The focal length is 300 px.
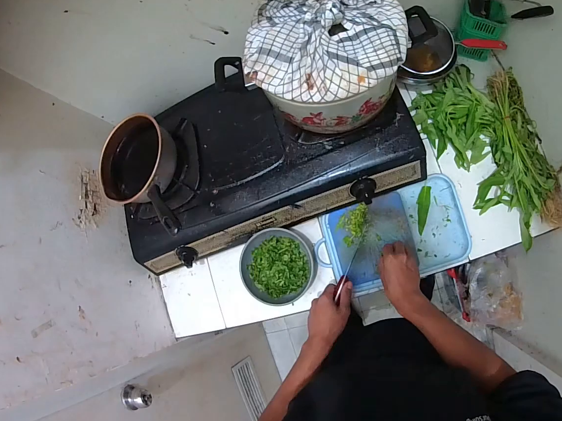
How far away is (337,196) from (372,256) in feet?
0.49

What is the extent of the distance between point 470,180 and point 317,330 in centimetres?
47.7

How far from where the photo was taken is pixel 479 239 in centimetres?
57.2

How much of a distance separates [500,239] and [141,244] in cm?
85.2

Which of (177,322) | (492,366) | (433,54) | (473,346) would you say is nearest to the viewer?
(492,366)

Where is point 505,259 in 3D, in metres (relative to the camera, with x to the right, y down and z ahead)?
(0.823, 0.175, 0.886)

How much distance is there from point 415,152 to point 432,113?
0.16 metres

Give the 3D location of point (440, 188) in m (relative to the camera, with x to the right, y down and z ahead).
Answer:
(0.352, -0.053, 0.609)

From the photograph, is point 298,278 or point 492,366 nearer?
point 492,366

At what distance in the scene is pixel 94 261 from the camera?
0.59 meters

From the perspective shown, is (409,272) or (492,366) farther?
(409,272)

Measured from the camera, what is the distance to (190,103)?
69.0cm

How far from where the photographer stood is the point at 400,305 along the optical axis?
18.85 inches

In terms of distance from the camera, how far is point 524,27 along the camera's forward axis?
425 millimetres

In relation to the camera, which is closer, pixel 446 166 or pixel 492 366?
pixel 492 366

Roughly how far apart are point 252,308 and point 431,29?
0.70m

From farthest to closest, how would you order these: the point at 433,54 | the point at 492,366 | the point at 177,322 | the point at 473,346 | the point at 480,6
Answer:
the point at 177,322
the point at 433,54
the point at 480,6
the point at 473,346
the point at 492,366

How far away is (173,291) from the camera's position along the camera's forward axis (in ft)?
2.58

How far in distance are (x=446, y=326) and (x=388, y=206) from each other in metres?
0.29

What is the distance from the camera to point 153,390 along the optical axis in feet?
2.23

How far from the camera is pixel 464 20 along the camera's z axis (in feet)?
1.73

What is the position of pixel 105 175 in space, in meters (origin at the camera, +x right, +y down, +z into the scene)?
(-0.408, -0.085, 0.613)

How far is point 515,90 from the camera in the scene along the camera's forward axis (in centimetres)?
57.1
